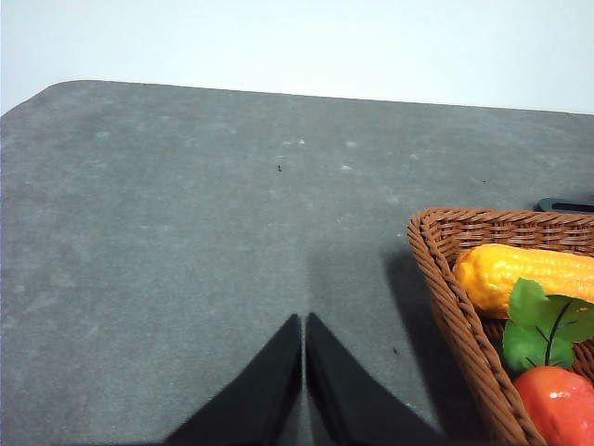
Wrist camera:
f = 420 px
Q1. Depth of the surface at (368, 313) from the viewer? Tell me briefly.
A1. Depth: 302 millimetres.

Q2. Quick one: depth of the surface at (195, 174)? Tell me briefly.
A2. Looks like 452 millimetres.

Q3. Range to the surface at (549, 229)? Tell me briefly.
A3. Close to 310 millimetres.

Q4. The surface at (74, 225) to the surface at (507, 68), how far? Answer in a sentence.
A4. It comes to 707 millimetres.

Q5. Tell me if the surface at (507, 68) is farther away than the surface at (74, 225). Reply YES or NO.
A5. YES

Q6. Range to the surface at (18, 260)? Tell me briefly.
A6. 315 millimetres from the camera.

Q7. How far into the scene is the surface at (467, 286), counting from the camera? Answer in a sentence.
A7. That's 267 millimetres.

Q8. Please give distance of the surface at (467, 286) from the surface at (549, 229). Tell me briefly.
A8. Close to 95 millimetres.

